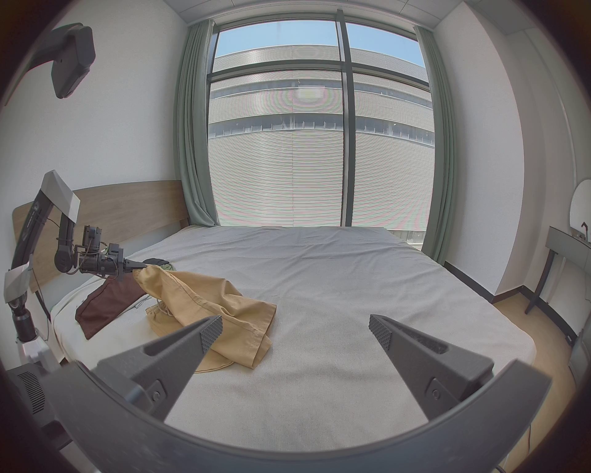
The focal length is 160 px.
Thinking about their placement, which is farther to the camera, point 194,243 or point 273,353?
point 194,243

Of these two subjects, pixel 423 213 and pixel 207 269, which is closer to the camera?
pixel 207 269

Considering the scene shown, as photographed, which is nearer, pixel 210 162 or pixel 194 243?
pixel 194 243

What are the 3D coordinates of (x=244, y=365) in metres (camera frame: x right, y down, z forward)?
(-0.112, 0.288, 0.285)

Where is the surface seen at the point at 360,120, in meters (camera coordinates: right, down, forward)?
(0.614, -1.083, 1.216)

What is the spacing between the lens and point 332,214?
1594 mm

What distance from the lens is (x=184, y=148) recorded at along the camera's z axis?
1200 mm

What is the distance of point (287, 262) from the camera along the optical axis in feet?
2.53

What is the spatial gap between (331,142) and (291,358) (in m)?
1.65

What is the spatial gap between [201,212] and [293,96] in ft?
4.76

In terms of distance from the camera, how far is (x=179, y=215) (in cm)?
135.7

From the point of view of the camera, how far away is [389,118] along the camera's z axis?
1188 millimetres

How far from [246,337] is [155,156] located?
1.64 m

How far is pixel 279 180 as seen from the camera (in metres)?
1.49

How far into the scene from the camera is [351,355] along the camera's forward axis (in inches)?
11.90

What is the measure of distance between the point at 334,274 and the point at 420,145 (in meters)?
1.67

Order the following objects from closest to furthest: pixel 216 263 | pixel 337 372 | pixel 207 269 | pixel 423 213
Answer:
pixel 337 372 → pixel 207 269 → pixel 216 263 → pixel 423 213

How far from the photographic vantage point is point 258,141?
137.2cm

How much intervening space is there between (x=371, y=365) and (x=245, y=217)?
1544 mm

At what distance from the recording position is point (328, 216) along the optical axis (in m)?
1.60

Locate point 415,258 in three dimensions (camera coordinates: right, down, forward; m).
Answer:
(0.700, 0.125, 0.780)

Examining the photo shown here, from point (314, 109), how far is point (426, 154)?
1234 millimetres

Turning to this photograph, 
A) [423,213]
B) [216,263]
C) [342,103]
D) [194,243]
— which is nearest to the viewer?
[216,263]
